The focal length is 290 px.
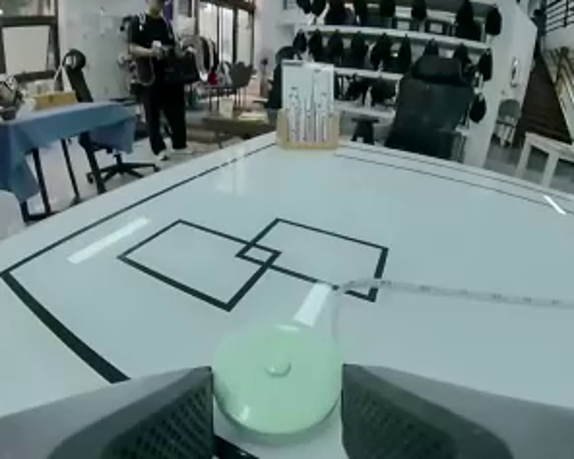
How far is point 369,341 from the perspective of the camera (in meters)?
0.148

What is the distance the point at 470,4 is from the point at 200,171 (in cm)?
312.6

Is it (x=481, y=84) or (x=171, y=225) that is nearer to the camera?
(x=171, y=225)

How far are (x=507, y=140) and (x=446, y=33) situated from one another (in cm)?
294.6

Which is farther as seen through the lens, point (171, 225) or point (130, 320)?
point (171, 225)

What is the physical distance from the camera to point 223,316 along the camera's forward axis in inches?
6.04

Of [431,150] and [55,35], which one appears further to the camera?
[55,35]

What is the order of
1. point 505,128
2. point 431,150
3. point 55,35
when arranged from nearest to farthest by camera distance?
point 431,150 → point 55,35 → point 505,128

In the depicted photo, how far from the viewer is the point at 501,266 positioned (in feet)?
0.700

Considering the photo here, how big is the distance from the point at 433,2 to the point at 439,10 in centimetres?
11.8

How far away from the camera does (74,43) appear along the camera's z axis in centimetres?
313.3

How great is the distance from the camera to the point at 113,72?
3650 millimetres

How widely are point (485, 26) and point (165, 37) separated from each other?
3.005m

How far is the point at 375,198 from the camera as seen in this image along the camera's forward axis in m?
0.313

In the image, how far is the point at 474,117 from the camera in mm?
2457

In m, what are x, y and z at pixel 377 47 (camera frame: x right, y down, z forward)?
(0.902, -1.798, 2.568)

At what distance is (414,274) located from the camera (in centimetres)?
19.8

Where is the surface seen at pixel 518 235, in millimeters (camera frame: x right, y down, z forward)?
(243, 6, 264)

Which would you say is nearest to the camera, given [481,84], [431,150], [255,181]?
[255,181]

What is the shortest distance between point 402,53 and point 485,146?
134.9 cm

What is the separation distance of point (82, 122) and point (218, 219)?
1697 millimetres

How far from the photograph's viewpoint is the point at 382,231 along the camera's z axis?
0.819 feet

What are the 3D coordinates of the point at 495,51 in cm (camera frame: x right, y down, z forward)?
(206.3, -174.5, 228.8)
